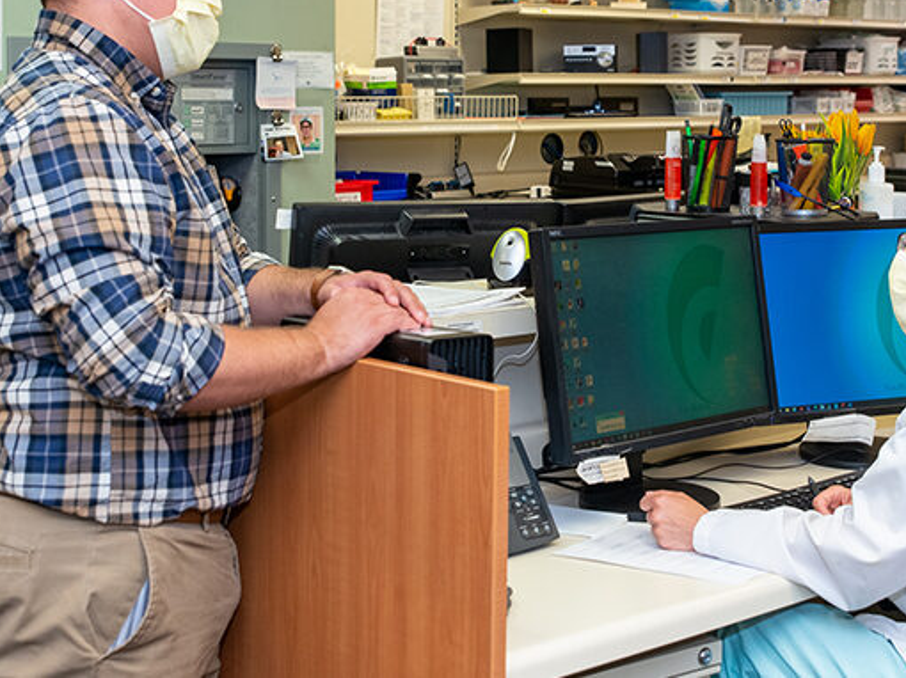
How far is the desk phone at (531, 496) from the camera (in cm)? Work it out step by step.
Opposite edges: (517, 436), (516, 556)
Physical size parallel to the image plane ≈ 17.1 cm
Apparent size = √((517 − 516)² + (556 − 436)²) = 120 px
Focal length ≈ 1400 px
Depth = focal length × physical size / apparent size = 1400 × 17.1 / 120 = 199.5 cm
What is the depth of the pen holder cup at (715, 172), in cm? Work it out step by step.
Opposite edges: (712, 134), (711, 211)
Physical size parallel to the image plane ≈ 14.7 cm
Apparent size = √((712 − 711)² + (211 − 134)²) = 77 px
Depth = focal length × physical size / apparent size = 1400 × 14.7 / 77 = 267.3 cm
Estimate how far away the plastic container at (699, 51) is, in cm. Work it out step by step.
Opposite edges: (667, 52), (740, 52)
Physical size parallel to the image plane ≈ 30.3 cm
Apparent size = 740 − 667 = 73 px
Depth = focal length × physical size / apparent size = 1400 × 30.3 / 73 = 581.1 cm
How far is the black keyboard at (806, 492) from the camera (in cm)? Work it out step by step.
Opposite edges: (741, 509), (864, 470)
Physical size parallel to the image plane ≈ 20.2 cm
Apparent size = √((864 − 741)² + (509 − 470)²) = 129 px
Depth = focal length × physical size / apparent size = 1400 × 20.2 / 129 = 219.2 cm
